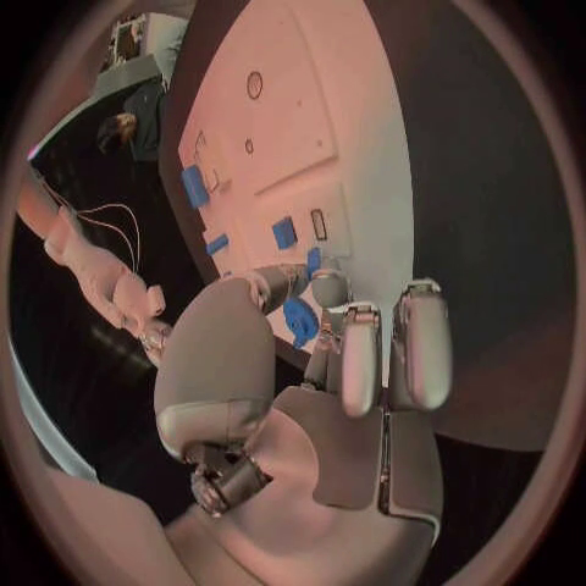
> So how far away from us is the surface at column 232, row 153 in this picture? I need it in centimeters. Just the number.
16.6
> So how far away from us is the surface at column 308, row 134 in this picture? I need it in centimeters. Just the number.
10.6
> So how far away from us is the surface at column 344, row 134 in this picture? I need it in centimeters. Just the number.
9.7
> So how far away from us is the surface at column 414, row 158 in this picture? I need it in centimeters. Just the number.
7.9
